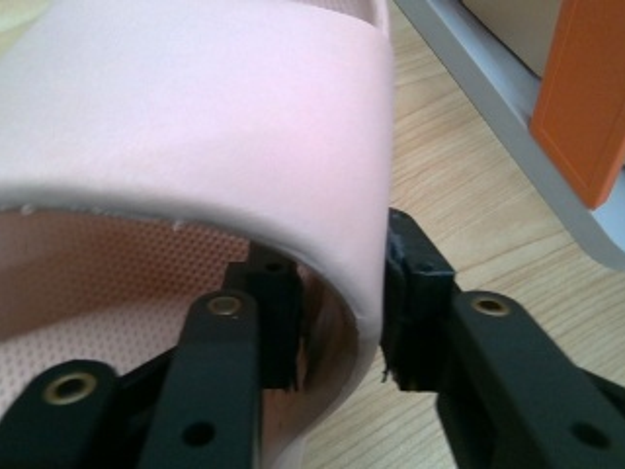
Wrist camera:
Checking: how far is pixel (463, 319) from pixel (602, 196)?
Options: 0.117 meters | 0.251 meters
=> 0.117 meters
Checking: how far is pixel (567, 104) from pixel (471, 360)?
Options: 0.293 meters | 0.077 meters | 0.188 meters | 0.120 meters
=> 0.120 meters
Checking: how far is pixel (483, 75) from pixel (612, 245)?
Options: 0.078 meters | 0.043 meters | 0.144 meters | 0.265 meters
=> 0.078 meters
